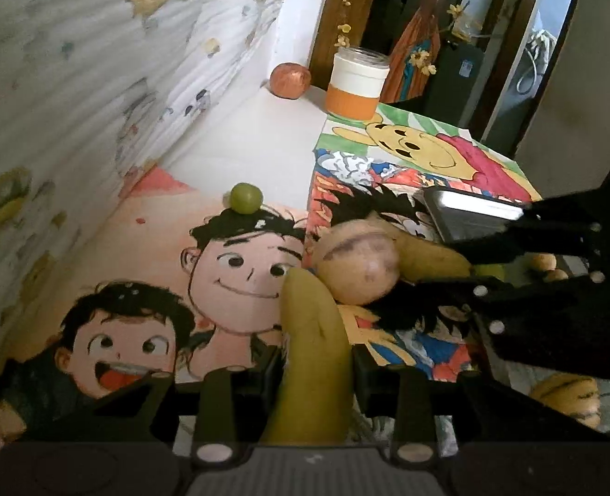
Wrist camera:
[request] I'd like to know how much farther the spot at pixel (517, 56) is than the spot at pixel (65, 154) from where the camera is.
[reply] 1.620 m
[request] Between the spot at pixel (212, 415) and the spot at pixel (595, 317), what's closest to the camera?
[reply] the spot at pixel (212, 415)
[request] whether the spot at pixel (147, 68) is farther from the viewer than the spot at pixel (323, 364)
Write 1 for yes and 0 for no.
[reply] 1
[request] Can you tell if the spot at pixel (220, 346) is more than 0.4 m away from the camera? Write 1 for yes and 0 for no.
[reply] 0
[request] The spot at pixel (147, 68) from the spot at pixel (323, 364), distance?
[reply] 0.183 m
[request] How much is the distance from the spot at pixel (212, 415) to the spot at pixel (595, 317)?
[reply] 0.146 m
[request] How far is it from the spot at pixel (517, 56) over to the spot at pixel (65, 154)?
[reply] 2.588 m
